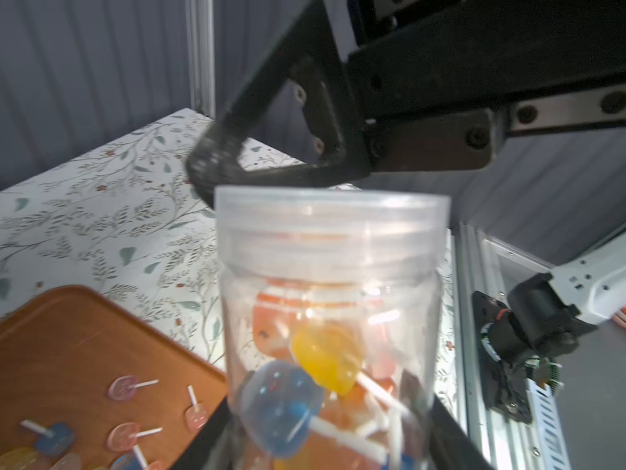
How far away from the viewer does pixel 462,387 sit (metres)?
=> approx. 0.372 m
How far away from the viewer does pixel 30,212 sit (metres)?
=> approx. 0.384 m
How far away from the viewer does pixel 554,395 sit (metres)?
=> approx. 0.397 m
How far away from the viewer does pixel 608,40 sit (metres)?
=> approx. 0.059 m
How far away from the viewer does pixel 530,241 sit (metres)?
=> approx. 0.608 m
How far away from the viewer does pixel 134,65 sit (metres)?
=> approx. 0.507 m
